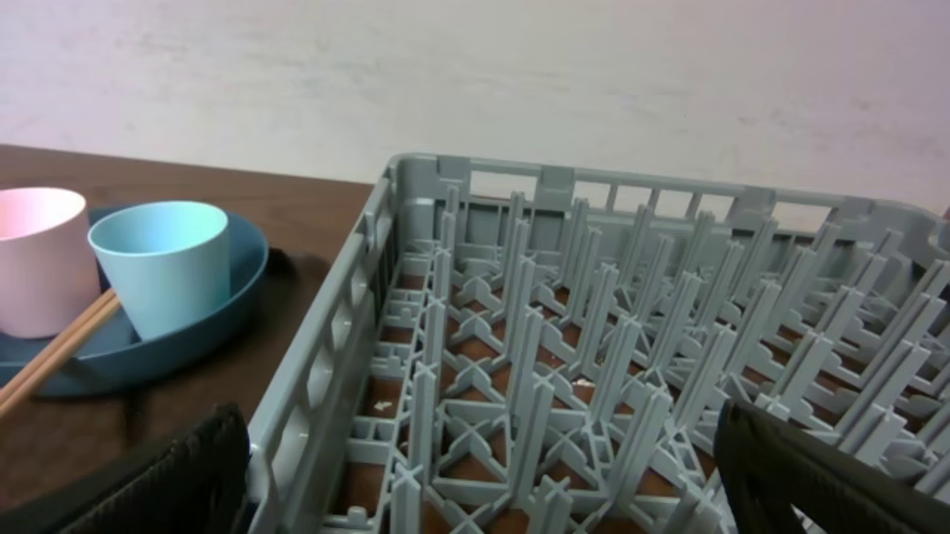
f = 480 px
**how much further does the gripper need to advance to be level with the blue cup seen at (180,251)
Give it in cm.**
18

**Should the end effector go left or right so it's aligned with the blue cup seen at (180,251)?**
left

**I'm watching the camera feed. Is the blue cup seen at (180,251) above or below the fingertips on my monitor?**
Above

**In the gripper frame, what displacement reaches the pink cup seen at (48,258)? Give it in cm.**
left 26 / down 5 / forward 19

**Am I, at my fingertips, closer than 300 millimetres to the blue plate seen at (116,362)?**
Yes

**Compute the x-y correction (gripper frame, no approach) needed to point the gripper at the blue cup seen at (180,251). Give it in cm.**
left 17 / down 4

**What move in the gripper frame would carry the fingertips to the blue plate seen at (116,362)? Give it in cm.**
left 20 / down 9 / forward 15

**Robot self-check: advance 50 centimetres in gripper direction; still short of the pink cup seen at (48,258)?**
No

